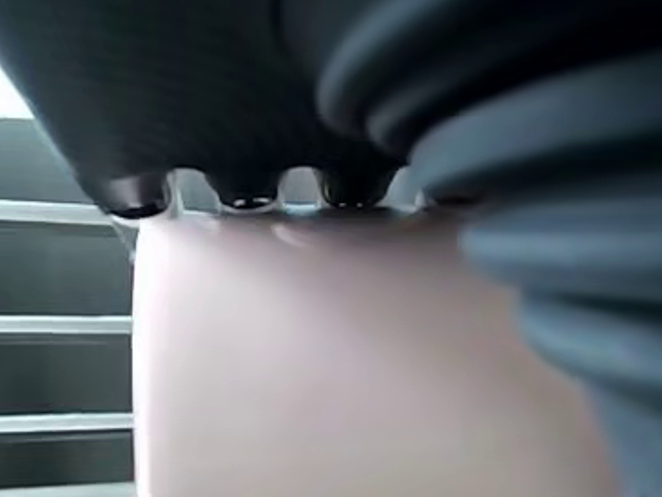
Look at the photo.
Q1. Where along the depth axis is the spot at pixel (312, 381), counting from the camera?
A1. 7.9 cm

Q2. What is the depth value of the spot at pixel (104, 124)?
A2. 8.7 cm

Q3. Can you measure the spot at pixel (104, 124) to the spot at pixel (312, 381)?
A3. 4.7 cm

